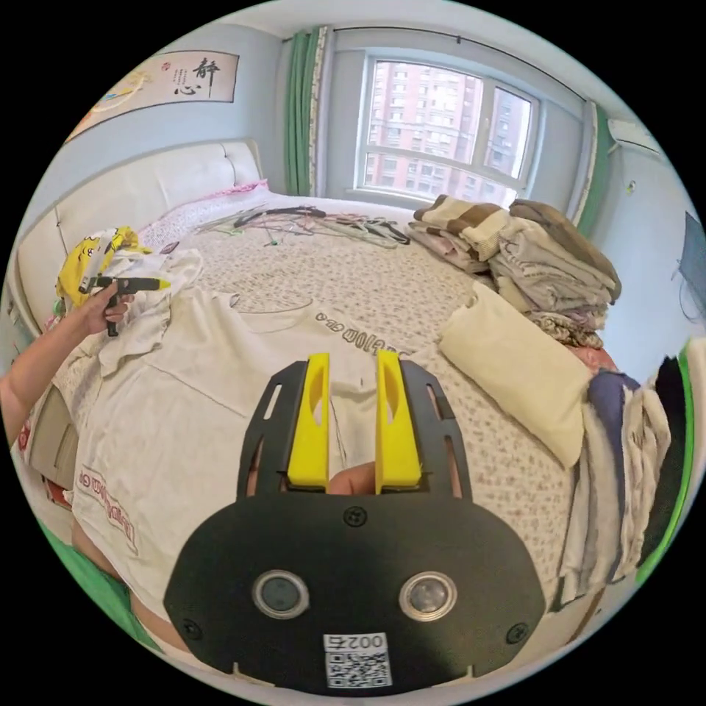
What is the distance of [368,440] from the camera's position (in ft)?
0.908

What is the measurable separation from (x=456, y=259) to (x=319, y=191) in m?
2.163

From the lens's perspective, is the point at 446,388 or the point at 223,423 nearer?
the point at 223,423

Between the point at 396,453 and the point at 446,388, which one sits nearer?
the point at 396,453

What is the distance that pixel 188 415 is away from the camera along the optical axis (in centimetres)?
27.0

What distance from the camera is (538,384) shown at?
0.904 feet

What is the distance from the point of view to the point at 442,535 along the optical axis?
0.039 metres

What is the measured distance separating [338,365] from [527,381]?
341 mm

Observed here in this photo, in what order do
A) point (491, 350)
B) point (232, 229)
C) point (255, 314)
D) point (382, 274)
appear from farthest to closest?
point (232, 229) > point (382, 274) > point (255, 314) > point (491, 350)

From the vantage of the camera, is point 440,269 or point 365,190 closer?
point 440,269

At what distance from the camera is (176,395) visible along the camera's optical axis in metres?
0.288

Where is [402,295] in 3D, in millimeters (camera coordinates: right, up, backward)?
(126, 170, -533)

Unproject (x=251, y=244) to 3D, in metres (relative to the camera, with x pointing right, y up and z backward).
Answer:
(-0.453, 0.492, -0.750)

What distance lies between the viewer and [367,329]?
43.1cm

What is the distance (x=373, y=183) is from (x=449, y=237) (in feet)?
7.301

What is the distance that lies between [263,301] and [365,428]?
39.6 centimetres

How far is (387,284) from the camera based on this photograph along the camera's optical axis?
56.5 cm

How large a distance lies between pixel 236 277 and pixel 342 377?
50.7 cm

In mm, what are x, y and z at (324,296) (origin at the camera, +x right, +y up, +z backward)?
(-80, 158, -508)

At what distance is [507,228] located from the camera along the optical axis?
45.4 centimetres

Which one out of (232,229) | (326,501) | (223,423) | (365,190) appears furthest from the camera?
(365,190)

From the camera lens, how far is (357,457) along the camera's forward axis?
260mm

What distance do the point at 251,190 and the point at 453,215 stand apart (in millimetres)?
1724
